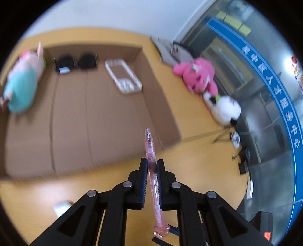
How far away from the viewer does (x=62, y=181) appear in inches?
6.21

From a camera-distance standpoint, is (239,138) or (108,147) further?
(239,138)

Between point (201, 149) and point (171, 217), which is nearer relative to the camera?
point (171, 217)

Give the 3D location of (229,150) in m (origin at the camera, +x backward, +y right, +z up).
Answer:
(-0.455, 0.370, -0.092)

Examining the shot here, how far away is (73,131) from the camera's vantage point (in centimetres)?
20.4

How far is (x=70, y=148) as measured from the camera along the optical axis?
0.618 feet

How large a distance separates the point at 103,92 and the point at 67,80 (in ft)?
0.377

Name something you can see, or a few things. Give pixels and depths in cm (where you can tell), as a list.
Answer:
- pink see-through pen (150, 149)
- open cardboard box (91, 106): 24.4 cm
- white plush (225, 110): 40.3 cm
- clear phone case (124, 76)
- pink plush (196, 76): 42.1 cm

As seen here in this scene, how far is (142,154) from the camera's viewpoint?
260 mm

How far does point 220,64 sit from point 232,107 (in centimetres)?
42.4

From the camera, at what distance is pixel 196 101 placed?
478mm

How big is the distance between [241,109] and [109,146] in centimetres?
71.7

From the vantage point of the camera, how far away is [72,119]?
211mm

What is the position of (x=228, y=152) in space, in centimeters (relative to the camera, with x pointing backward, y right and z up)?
(-44.2, 34.7, -9.6)

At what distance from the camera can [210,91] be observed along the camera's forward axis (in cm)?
46.5

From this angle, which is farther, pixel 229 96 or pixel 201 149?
pixel 229 96

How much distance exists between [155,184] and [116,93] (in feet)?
0.838

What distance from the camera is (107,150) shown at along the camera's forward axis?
0.226 m
